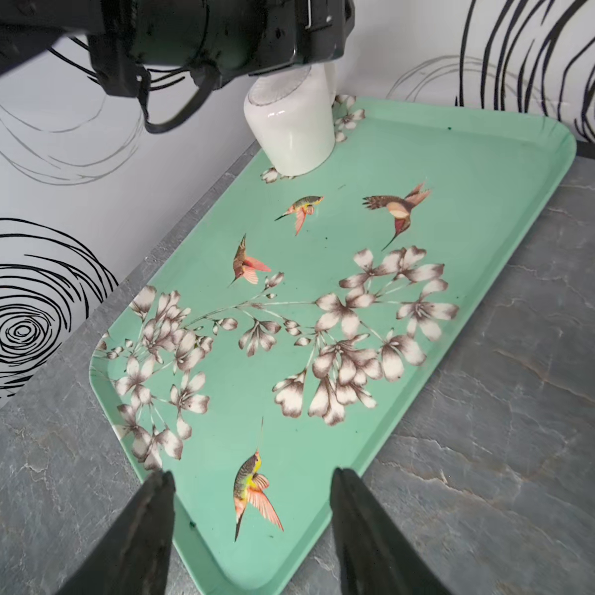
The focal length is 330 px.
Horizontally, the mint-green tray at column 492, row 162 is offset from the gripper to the right.
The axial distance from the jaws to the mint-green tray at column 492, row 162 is 26 centimetres.
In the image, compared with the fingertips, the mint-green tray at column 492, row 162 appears higher.
